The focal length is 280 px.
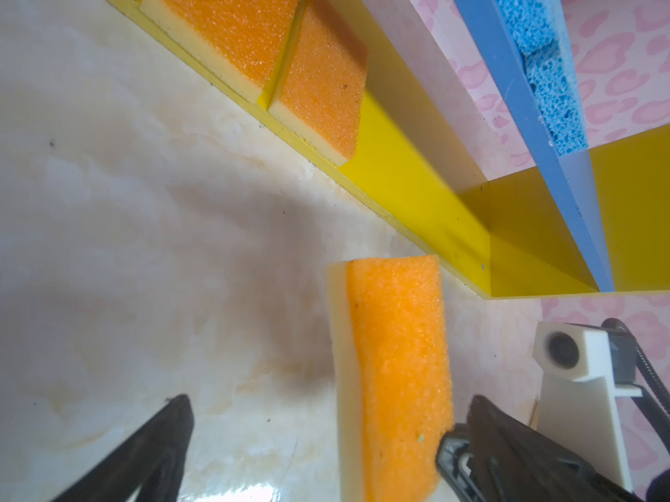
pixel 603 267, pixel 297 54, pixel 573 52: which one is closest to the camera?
pixel 297 54

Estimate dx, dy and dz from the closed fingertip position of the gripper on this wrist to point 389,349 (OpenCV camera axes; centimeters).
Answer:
(3.0, -0.6, 4.4)

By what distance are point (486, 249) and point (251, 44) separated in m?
0.418

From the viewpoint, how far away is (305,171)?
8.94 inches

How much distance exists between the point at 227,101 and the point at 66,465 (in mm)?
196

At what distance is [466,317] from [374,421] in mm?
305

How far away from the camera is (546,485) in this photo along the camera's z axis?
6.2 centimetres

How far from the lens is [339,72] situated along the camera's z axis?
22.3 centimetres

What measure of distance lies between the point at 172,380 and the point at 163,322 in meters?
0.028

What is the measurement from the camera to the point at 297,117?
19.2 centimetres

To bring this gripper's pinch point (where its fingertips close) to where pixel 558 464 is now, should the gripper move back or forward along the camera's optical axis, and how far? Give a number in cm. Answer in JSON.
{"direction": "back", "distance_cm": 2.8}

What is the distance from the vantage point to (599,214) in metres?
0.358

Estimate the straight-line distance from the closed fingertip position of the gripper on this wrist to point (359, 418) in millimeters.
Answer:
46

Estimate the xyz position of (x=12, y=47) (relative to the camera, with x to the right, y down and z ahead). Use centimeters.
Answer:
(-14.0, -8.3, 11.8)

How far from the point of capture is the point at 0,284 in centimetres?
10.6

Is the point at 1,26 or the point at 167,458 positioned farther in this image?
the point at 1,26

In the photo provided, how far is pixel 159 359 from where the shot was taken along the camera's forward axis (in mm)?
139

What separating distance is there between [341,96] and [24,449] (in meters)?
0.252

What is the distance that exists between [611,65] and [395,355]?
2.284 feet

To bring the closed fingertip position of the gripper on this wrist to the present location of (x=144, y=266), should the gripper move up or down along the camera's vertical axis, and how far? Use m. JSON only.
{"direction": "up", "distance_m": 0.044}

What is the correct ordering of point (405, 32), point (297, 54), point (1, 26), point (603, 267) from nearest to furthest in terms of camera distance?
point (1, 26), point (297, 54), point (603, 267), point (405, 32)

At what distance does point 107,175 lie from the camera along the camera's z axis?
0.135 m

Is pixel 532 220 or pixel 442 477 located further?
pixel 532 220

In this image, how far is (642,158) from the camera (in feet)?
1.192

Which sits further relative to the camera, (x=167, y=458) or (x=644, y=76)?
(x=644, y=76)

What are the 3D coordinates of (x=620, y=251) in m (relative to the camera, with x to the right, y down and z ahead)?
(0.344, 0.000, 0.348)

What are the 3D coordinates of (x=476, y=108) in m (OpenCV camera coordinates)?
(0.280, -0.265, 0.564)
